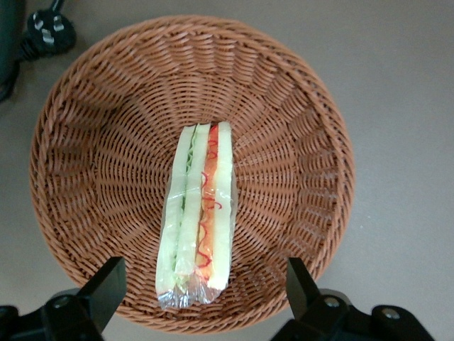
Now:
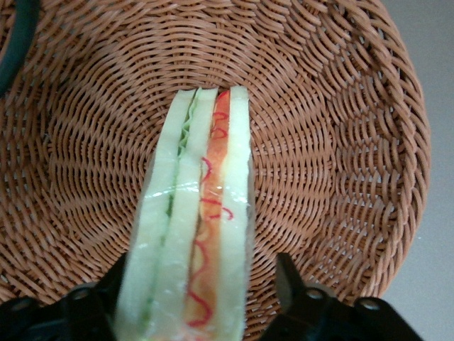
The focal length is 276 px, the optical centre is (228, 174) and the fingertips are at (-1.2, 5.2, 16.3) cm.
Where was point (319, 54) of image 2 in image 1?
[277, 95]
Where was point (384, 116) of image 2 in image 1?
[322, 135]
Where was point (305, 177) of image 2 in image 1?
[277, 179]
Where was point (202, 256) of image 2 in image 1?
[204, 231]
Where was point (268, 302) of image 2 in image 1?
[259, 271]
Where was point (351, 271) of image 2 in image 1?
[312, 242]
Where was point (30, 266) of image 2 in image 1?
[90, 255]
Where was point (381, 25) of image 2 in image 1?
[311, 80]
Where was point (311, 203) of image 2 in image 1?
[284, 197]
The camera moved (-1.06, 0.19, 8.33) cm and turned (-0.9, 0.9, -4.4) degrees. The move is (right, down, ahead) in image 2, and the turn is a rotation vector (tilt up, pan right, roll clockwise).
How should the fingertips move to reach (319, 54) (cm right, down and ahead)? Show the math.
Same point in image 1: (277, 95)
Lens distortion: small
Corrected for the turn = (277, 95) rotated by (0.9, -0.9, 4.4) degrees = (279, 94)
Shift in x = 279 - 319 = -40 px
Pixels from centre = 279 - 228 = 51 px
Depth = (focal length * move right - pixels from centre * move ahead) / shift = (276 * (-1.06) - 51 * 8.33) / (-40) = (-292.56 - 424.83) / (-40) = -717.39 / (-40) = 17.9 cm
Right of the camera = (x - centre x) * depth / focal length = (319 - 228) * 17.9 / 276 = 5.9 cm
Down from the camera = (y - centre y) * depth / focal length = (54 - 174) * 17.9 / 276 = -7.8 cm
From the fingertips = (right, down, depth) - fingertips = (5.9, -7.8, 17.9) - (-1.2, 5.2, 16.3) = (7.1, -13.0, 1.6) cm
Between the fingers? no
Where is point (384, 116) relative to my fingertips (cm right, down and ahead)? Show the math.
Same point in image 1: (322, 135)
Lens distortion: small
Corrected for the turn = (322, 135) rotated by (0.9, -0.9, 4.4) degrees = (320, 138)
Shift in x = 320 - 384 = -64 px
Pixels from centre = 320 - 228 = 92 px
Depth = (focal length * move right - pixels from centre * move ahead) / shift = (276 * (-1.06) - 92 * 8.33) / (-64) = (-292.56 - 766.36) / (-64) = -1058.92 / (-64) = 16.5 cm
Right of the camera = (x - centre x) * depth / focal length = (384 - 228) * 16.5 / 276 = 9.3 cm
Down from the camera = (y - centre y) * depth / focal length = (116 - 174) * 16.5 / 276 = -3.5 cm
From the fingertips = (right, down, depth) - fingertips = (9.3, -3.5, 16.5) - (-1.2, 5.2, 16.3) = (10.5, -8.7, 0.2) cm
Between the fingers? no
